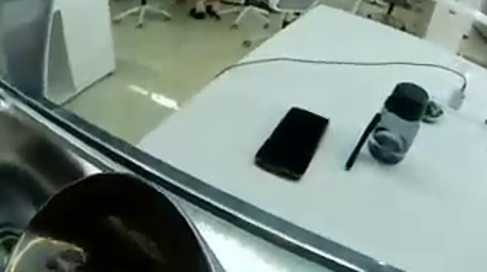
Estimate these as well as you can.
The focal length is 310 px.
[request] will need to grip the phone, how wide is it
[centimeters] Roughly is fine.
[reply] 8 cm
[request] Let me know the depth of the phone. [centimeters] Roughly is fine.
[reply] 46 cm
